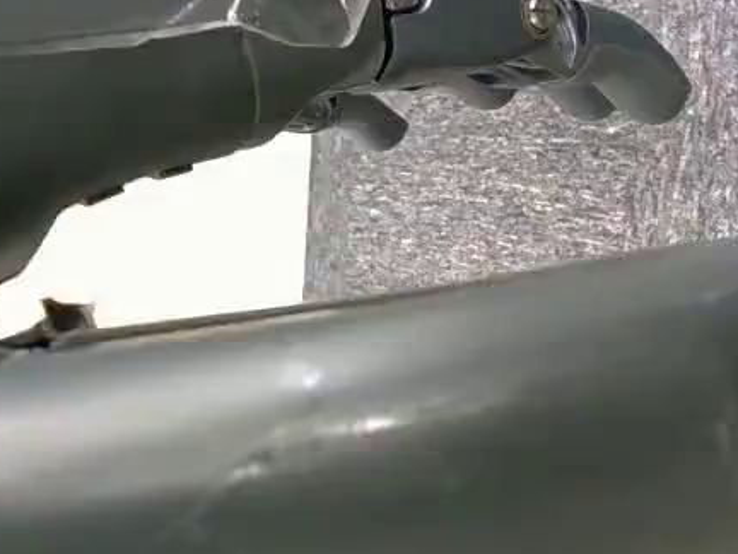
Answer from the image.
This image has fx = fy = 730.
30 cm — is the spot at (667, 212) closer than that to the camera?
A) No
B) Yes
A
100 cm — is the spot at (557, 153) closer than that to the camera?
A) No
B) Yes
B
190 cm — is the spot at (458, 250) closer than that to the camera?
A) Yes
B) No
A
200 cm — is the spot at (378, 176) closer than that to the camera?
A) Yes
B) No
A
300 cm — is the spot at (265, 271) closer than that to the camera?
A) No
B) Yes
B
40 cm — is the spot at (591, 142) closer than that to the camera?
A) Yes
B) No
B
